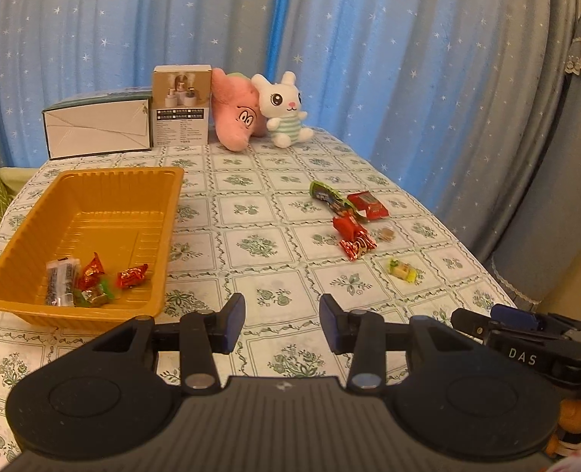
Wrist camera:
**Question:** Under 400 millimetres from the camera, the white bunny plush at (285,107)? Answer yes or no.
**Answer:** no

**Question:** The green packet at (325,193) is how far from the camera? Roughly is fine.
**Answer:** 478 millimetres

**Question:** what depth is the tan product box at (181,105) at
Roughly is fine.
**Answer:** 557 millimetres

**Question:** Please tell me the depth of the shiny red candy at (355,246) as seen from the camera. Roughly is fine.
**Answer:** 395 millimetres

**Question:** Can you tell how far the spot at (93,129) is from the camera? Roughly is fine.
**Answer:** 491 millimetres

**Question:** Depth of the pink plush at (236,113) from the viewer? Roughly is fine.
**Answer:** 616 millimetres

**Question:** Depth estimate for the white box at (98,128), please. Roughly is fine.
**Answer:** 495 millimetres

